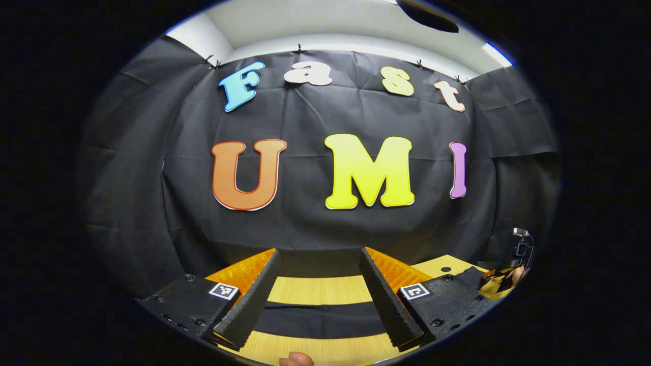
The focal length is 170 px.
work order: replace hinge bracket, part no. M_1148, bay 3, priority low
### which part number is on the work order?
M_1148

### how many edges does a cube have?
a cube has 12 edges.

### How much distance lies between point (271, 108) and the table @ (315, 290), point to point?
92.1 centimeters

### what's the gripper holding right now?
nothing, it's empty

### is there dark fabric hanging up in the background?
yes, a black cloth is hung across the back.

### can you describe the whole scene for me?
it's a fisheye view of an open gripper with black and orange fingers over a light wooden surface with a dark strip across it. behind it hangs a black cloth with big colorful letters spelling "fast umi". a light-colored wall and ceiling show above the cloth.

